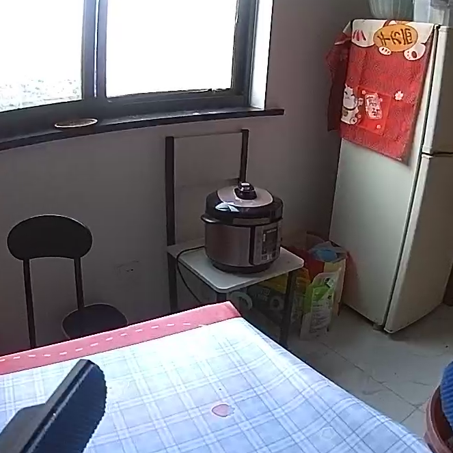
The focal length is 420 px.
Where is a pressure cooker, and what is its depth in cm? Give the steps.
Pixel: (242, 221)
Endpoints: (238, 272), (245, 182)
Span in pixels = √((245 - 238)² + (272 - 182)²) = 90 px
True span ≈ 31.1 cm
Distance = focal length × true span / span in pixels = 420 × 31.1 / 90 = 145.1 cm
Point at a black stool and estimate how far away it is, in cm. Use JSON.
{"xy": [37, 236], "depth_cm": 98.1}
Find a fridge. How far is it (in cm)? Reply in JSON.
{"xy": [397, 214], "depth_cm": 169.4}
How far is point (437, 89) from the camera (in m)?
1.40
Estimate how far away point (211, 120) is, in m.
1.56
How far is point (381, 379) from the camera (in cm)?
163.5
